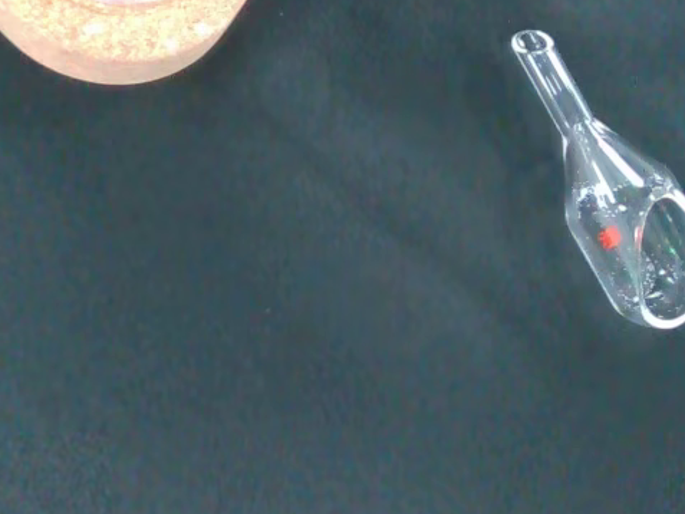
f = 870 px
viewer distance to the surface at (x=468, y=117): 11.3 in.
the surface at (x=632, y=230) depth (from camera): 11.1 in.
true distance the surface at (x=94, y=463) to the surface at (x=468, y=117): 6.2 in.
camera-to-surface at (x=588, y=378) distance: 11.7 in.
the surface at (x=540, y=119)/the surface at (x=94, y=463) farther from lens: The surface at (x=540, y=119).
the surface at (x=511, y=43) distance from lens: 11.5 in.
